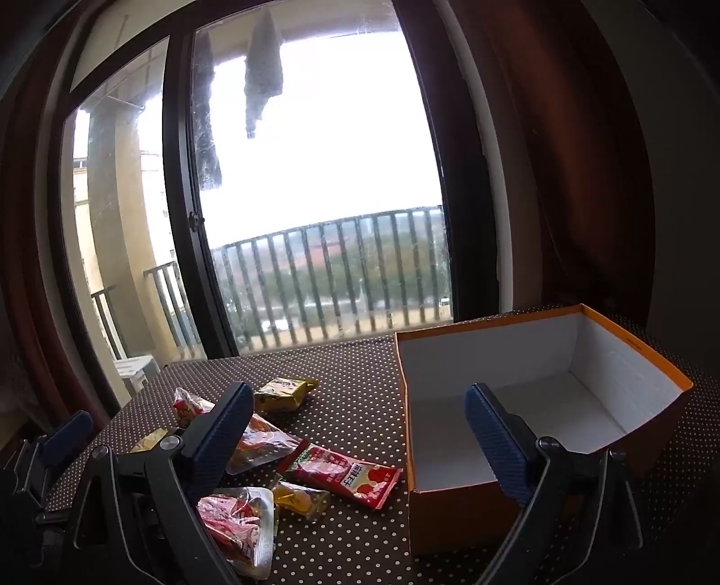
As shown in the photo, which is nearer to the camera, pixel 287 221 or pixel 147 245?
pixel 287 221

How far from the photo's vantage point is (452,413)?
0.326 metres

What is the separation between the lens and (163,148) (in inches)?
21.57

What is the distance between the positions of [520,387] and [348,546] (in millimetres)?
305

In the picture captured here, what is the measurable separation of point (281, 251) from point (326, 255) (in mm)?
128

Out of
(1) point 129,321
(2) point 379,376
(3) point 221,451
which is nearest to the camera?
(3) point 221,451

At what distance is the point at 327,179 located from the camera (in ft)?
2.266

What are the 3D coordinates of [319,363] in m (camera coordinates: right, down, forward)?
(-0.078, 0.106, 0.540)

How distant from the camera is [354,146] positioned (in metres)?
0.658

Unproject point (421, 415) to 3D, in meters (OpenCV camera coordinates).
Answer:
(0.081, 0.137, 0.336)

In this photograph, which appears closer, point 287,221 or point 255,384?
point 255,384

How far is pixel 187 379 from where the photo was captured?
1.750 ft

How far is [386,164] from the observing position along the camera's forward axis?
68.0 centimetres

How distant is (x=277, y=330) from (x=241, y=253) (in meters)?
0.259

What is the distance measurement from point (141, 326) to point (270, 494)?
2.329m

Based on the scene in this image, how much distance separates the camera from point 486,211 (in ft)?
2.110

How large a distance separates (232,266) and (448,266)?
632mm

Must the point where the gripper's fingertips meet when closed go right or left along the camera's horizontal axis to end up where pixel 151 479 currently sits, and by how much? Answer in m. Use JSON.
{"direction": "left", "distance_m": 0.057}

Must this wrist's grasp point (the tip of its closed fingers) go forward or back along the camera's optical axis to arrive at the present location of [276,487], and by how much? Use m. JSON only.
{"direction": "forward", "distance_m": 0.109}

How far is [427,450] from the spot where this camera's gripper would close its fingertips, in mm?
205

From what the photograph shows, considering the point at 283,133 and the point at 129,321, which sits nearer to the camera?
the point at 283,133

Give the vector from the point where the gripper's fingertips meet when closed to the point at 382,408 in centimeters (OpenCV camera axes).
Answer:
(3.2, 10.6, 25.1)

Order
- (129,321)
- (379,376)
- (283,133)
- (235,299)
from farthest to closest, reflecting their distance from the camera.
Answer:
1. (129,321)
2. (235,299)
3. (283,133)
4. (379,376)

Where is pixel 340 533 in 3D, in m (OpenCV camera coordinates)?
(-0.018, 0.210, 0.197)

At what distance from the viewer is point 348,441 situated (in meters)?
0.326

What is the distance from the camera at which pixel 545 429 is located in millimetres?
256

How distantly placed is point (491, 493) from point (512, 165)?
66.6cm
